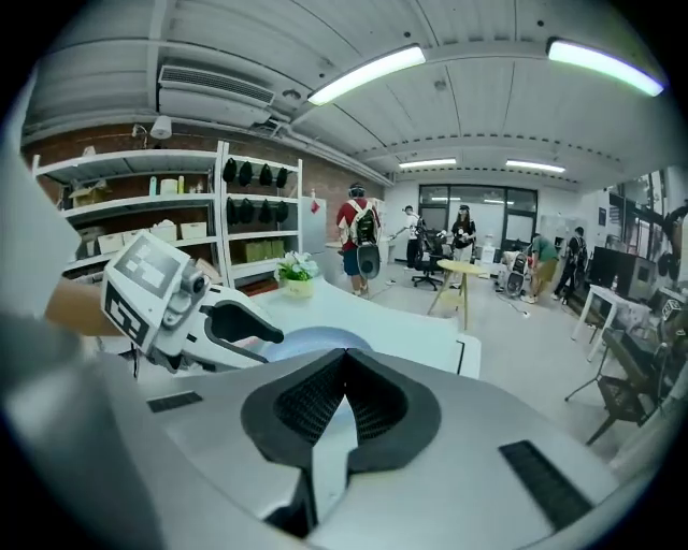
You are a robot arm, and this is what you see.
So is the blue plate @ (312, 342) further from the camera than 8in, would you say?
Yep

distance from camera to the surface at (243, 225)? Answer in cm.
Around 205.5cm

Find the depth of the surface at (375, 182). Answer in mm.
Around 4751mm

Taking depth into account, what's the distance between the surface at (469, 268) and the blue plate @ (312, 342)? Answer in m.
Around 1.965m

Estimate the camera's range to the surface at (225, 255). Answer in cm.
Around 148.4cm

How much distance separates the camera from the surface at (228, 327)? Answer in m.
Around 0.182m

